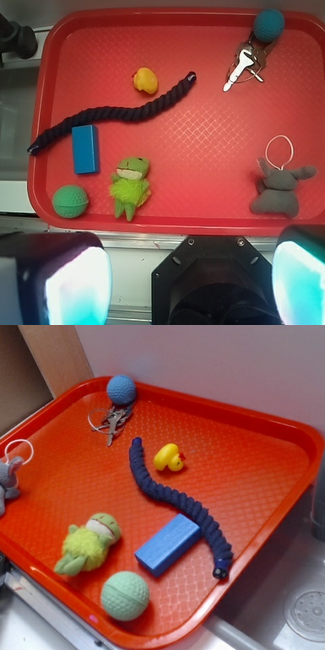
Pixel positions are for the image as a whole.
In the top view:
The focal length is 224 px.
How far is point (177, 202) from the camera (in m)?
0.288
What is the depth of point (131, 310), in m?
0.278
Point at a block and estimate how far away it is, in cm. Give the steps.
Position in the image: (87, 149)
Opposite edges: (83, 125), (87, 173)
Size in pixels = sqrt((87 - 83)^2 + (173 - 125)^2) = 48 px
Physical size ≈ 6.3 cm
Distance from the camera = focal length * physical size / size in pixels = 224 * 6.3 / 48 = 29.4 cm
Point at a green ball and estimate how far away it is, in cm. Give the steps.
Position in the image: (70, 200)
Opposite edges: (53, 205), (87, 198)
Size in pixels = sqrt((87 - 53)^2 + (205 - 198)^2) = 35 px
Physical size ≈ 4.2 cm
Distance from the camera = focal length * physical size / size in pixels = 224 * 4.2 / 35 = 26.9 cm
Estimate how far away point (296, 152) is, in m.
0.289
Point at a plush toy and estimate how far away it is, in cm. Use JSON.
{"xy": [131, 186], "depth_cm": 26.6}
